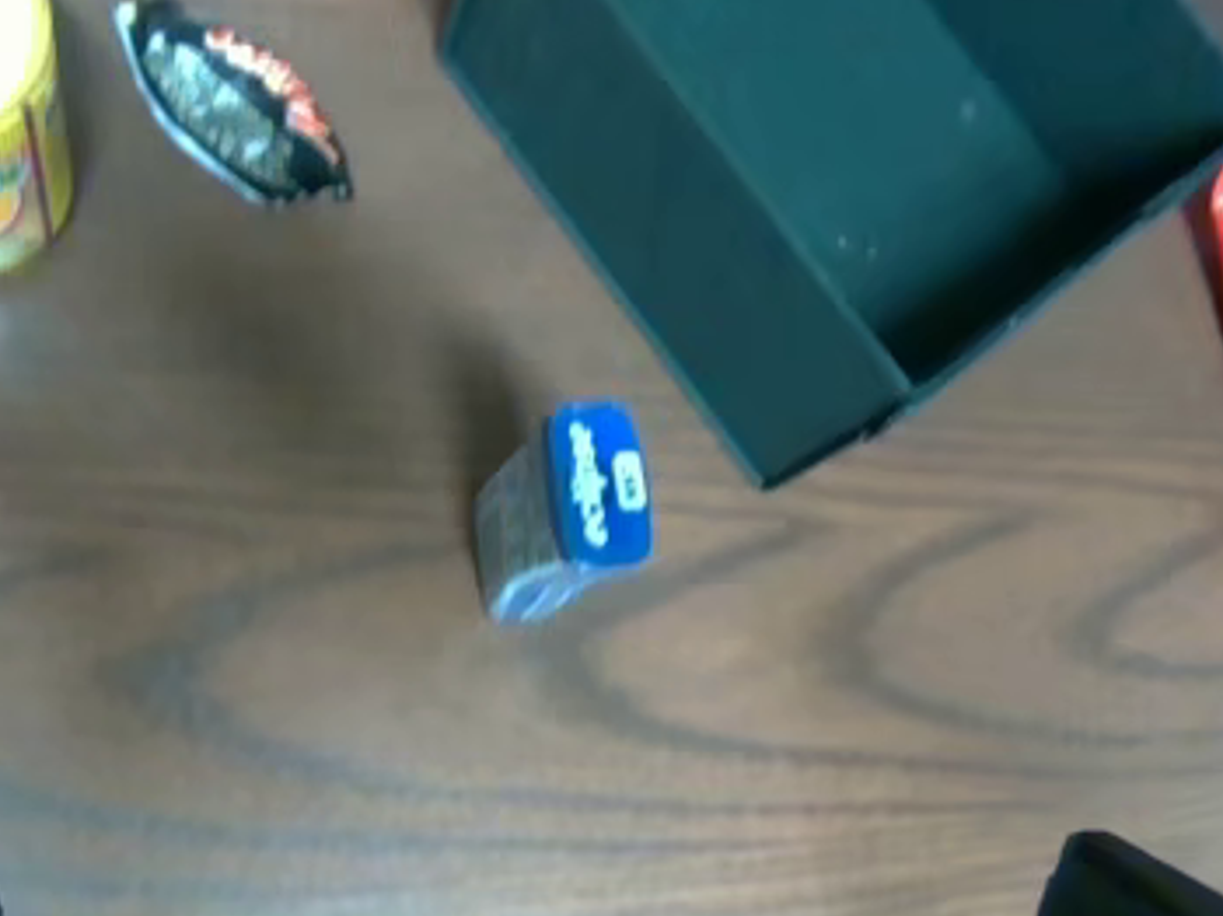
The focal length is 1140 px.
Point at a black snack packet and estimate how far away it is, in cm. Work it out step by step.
Position in the image: (239, 117)
Edges: (130, 0), (322, 193)
Size in the image = sqrt((322 - 130)^2 + (193 - 0)^2) = 272 px
True size: about 7.9 cm
Distance from the camera = focal length * true size / size in the image = 1140 * 7.9 / 272 = 33.1 cm
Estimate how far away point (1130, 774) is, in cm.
37.3
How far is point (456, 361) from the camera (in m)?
0.345
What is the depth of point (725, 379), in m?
0.346
